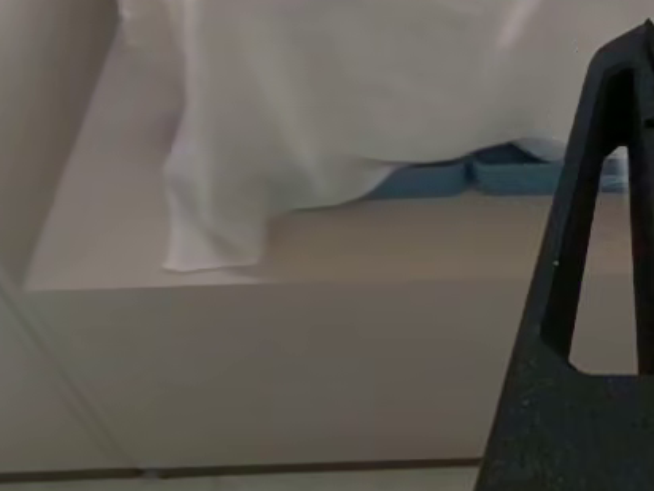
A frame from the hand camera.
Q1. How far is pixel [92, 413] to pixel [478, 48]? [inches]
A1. approximately 23.4 inches

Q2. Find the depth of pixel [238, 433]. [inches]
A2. approximately 46.5 inches

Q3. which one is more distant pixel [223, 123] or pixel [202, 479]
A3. pixel [202, 479]

